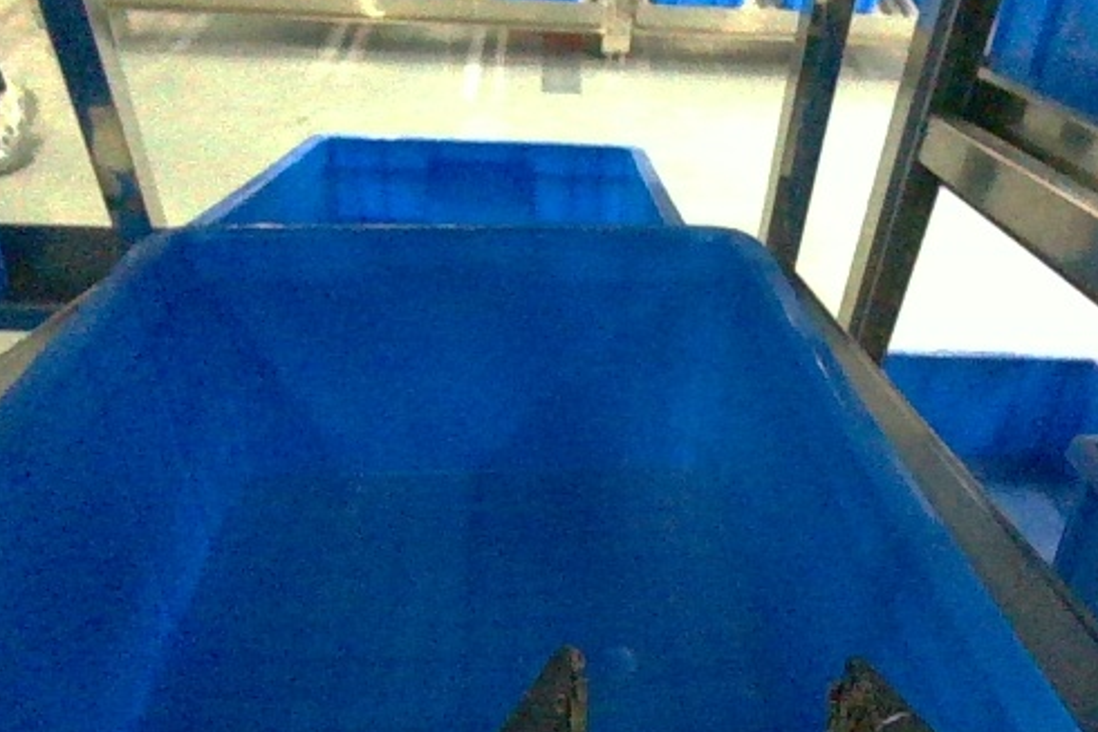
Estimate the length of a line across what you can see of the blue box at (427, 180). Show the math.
True size: about 33.4 cm
Opposite edges: (254, 180), (660, 182)
Apparent size = sqrt((660 - 254)^2 + (182 - 180)^2) = 406 px
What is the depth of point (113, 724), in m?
0.376
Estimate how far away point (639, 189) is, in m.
0.806
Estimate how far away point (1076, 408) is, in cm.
124.6
